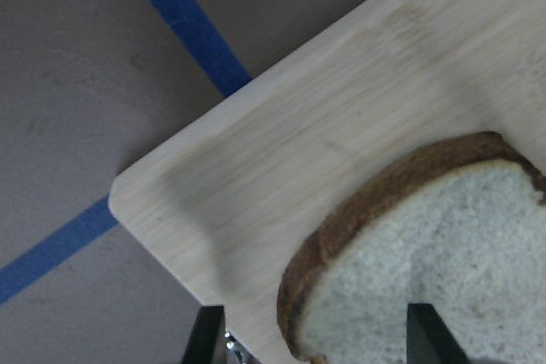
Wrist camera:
How far are the gripper fingertips from the bread near (x=460, y=228)?
Options: 54 millimeters | 33 millimeters
Answer: 54 millimeters
